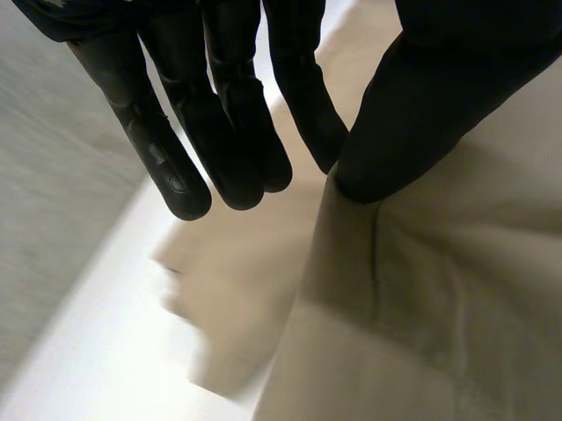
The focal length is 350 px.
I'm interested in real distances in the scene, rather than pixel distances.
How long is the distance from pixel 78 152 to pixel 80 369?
1.254ft

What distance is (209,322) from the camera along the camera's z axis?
1.084 feet

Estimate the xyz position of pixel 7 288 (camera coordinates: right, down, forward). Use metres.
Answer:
(-0.465, 0.133, 0.581)

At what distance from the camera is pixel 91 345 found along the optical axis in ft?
1.52

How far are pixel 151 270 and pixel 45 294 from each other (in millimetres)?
301

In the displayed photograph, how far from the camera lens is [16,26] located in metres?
0.56

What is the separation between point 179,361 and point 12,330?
18.07 inches

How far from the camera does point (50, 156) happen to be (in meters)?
0.60

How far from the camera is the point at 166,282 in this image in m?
0.42

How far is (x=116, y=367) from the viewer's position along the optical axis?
0.39 meters

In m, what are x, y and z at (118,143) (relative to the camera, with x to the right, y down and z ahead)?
(-0.319, -0.131, 0.675)

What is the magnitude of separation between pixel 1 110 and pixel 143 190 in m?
0.26

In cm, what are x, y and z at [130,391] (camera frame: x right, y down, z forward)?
(-15.3, 18.5, 34.8)

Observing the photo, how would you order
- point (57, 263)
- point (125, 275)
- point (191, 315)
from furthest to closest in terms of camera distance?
point (57, 263)
point (125, 275)
point (191, 315)

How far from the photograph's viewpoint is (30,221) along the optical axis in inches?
23.39

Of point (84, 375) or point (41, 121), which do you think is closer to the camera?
point (84, 375)

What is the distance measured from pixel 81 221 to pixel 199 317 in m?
0.43

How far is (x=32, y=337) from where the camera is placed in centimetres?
61.1

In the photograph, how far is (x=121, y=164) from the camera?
683 millimetres

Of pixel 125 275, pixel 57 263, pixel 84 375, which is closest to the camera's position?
pixel 84 375

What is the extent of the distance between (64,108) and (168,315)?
462 millimetres

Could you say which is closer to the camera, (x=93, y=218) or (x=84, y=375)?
(x=84, y=375)
